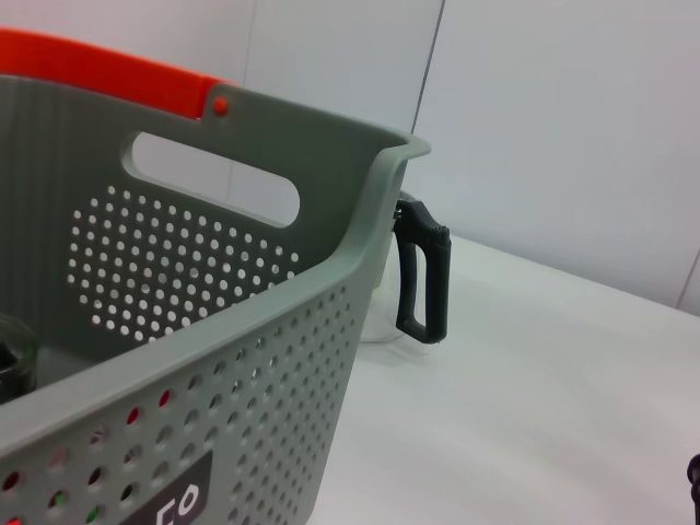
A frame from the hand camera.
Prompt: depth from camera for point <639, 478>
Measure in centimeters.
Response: The camera is 43.4 centimeters from point <639, 478>.

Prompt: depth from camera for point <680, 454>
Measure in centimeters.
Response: The camera is 47.4 centimeters from point <680, 454>.

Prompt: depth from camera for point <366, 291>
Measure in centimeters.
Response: The camera is 28.1 centimeters from point <366, 291>.

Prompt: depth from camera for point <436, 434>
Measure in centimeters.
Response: The camera is 43.2 centimeters from point <436, 434>.

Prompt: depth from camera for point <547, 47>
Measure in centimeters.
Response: The camera is 80.7 centimeters from point <547, 47>.

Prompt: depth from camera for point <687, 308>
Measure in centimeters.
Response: The camera is 81.9 centimeters from point <687, 308>.

